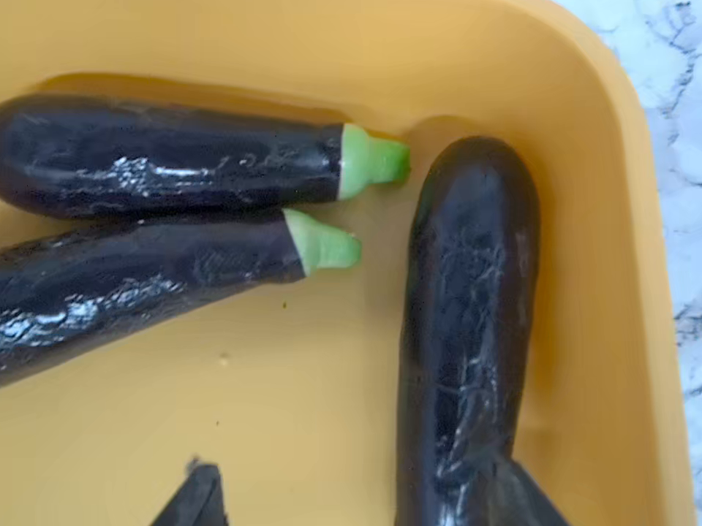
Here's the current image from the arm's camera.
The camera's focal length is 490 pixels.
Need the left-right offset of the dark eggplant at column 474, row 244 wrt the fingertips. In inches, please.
Right by 1.6 inches.
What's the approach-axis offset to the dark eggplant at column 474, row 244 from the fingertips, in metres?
0.076 metres.
